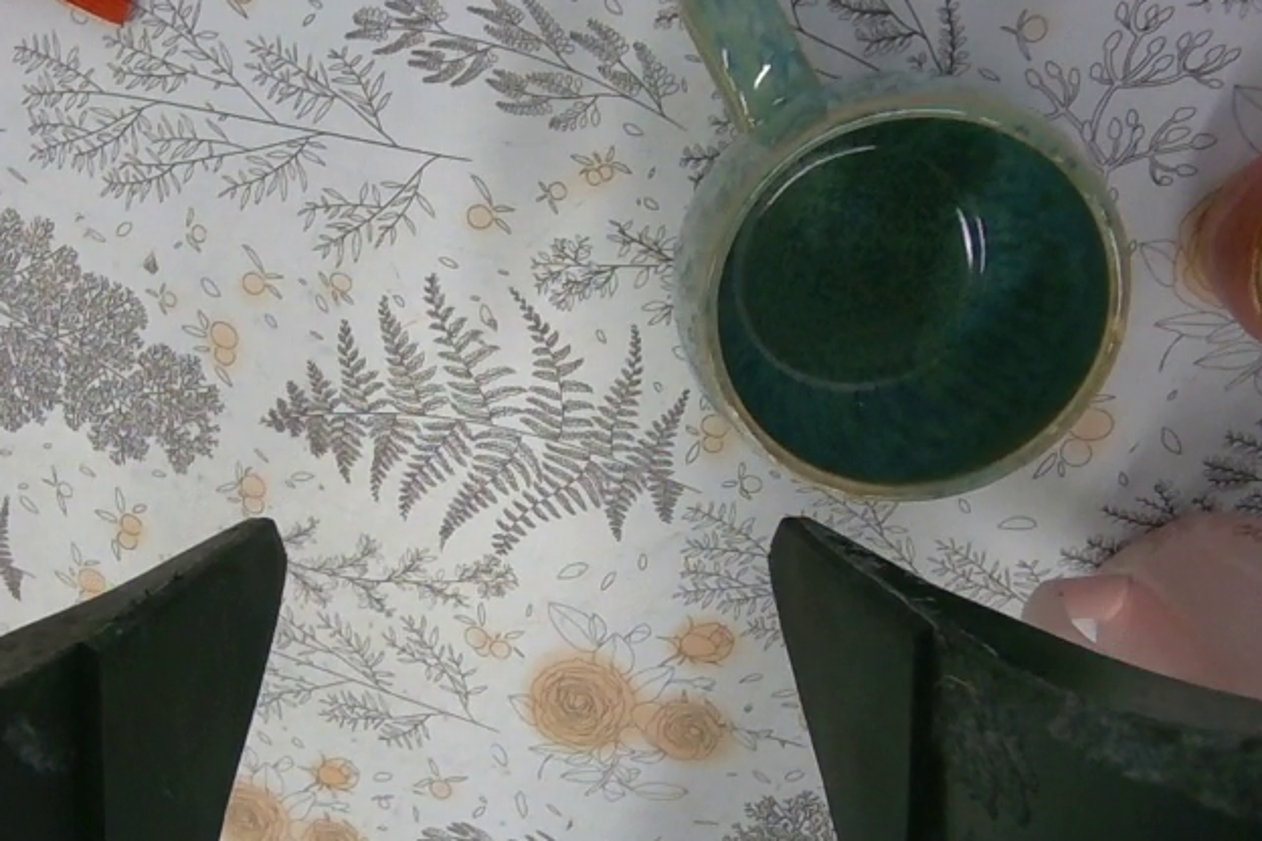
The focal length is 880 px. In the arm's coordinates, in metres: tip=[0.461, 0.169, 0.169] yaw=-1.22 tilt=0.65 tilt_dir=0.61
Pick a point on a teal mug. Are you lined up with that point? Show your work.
Teal mug: at (905, 273)
Where the gripper would land if it went straight down: (620, 368)
Error right in the picture ≈ 0.087 m
Error up in the picture ≈ 0.033 m
Picture right, in the arm's axes = (cos(yaw), sin(yaw)) = (cos(-1.22), sin(-1.22)) = (0.344, -0.939)
Picture up, in the arm's axes = (-sin(yaw), cos(yaw)) = (0.939, 0.344)
Move = error right * picture right + error up * picture up = 0.087 * (0.344, -0.939) + 0.033 * (0.939, 0.344) = (0.061, -0.070) m
New position = tip + move = (0.461, 0.169) + (0.061, -0.070) = (0.522, 0.099) m
Distance to move = sqrt(0.061^2 + (-0.070)^2) = 0.093 m
Lined up (within 0.02 m)? 0.093 >= 0.02, so no
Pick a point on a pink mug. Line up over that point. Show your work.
Pink mug: at (1232, 603)
Where the gripper would land if it went straight down: (620, 368)
Error right in the picture ≈ 0.162 m
Error up in the picture ≈ -0.044 m
Picture right, in the arm's axes = (cos(yaw), sin(yaw)) = (cos(-1.22), sin(-1.22)) = (0.344, -0.939)
Picture up, in the arm's axes = (-sin(yaw), cos(yaw)) = (0.939, 0.344)
Move = error right * picture right + error up * picture up = 0.162 * (0.344, -0.939) + (-0.044) * (0.939, 0.344) = (0.014, -0.167) m
New position = tip + move = (0.461, 0.169) + (0.014, -0.167) = (0.475, 0.002) m
Distance to move = sqrt(0.014^2 + (-0.167)^2) = 0.168 m
Lined up to begin with (within 0.02 m)? 0.168 >= 0.02, so no
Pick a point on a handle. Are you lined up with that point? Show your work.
Handle: at (733, 13)
Where the gripper would land if it went straight down: (620, 368)
Error right in the picture ≈ 0.032 m
Error up in the picture ≈ 0.097 m
Picture right, in the arm's axes = (cos(yaw), sin(yaw)) = (cos(-1.22), sin(-1.22)) = (0.344, -0.939)
Picture up, in the arm's axes = (-sin(yaw), cos(yaw)) = (0.939, 0.344)
Move = error right * picture right + error up * picture up = 0.032 * (0.344, -0.939) + 0.097 * (0.939, 0.344) = (0.102, 0.003) m
New position = tip + move = (0.461, 0.169) + (0.102, 0.003) = (0.563, 0.172) m
Distance to move = sqrt(0.102^2 + 0.003^2) = 0.102 m
Lined up (within 0.02 m)? 0.102 >= 0.02, so no
